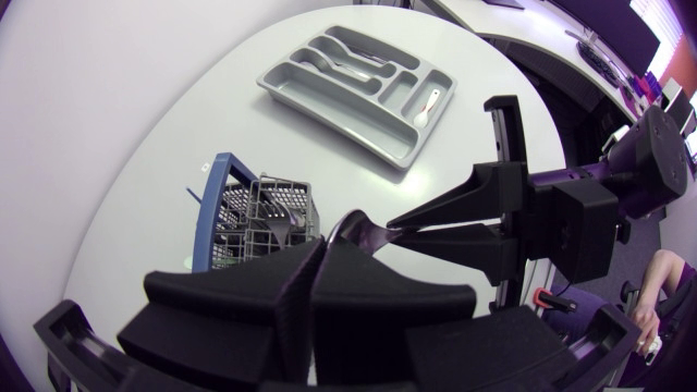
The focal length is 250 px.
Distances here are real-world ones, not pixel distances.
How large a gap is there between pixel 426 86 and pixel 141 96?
2.329 ft

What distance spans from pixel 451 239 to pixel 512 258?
4.6cm

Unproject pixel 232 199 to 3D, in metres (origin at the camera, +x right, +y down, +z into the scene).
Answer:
(-0.137, 0.029, 0.299)

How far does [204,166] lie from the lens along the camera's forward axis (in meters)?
0.460

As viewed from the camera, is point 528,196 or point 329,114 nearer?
point 528,196

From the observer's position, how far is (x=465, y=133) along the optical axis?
0.465m

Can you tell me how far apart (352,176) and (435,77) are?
0.318 meters

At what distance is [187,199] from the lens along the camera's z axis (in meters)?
0.428

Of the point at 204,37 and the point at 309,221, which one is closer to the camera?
the point at 309,221

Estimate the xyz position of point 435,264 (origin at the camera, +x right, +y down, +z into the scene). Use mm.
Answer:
(155, 138, 357)

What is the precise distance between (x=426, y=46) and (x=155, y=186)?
789 millimetres

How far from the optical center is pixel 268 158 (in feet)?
1.502

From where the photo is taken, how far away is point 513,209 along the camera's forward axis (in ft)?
0.395

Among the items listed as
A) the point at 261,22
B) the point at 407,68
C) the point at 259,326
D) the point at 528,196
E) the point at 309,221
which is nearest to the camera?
the point at 259,326

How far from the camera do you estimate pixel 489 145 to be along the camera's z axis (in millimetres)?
449

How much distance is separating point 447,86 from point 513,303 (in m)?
0.494

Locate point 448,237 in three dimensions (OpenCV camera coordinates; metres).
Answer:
(0.069, 0.038, 0.142)

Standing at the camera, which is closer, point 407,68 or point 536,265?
point 536,265

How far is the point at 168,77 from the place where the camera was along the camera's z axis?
512mm

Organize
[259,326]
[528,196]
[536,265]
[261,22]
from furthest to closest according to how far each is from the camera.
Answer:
[261,22]
[536,265]
[528,196]
[259,326]

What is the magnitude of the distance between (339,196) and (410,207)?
12.2cm

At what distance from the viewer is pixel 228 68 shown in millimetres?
599

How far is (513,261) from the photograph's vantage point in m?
0.124
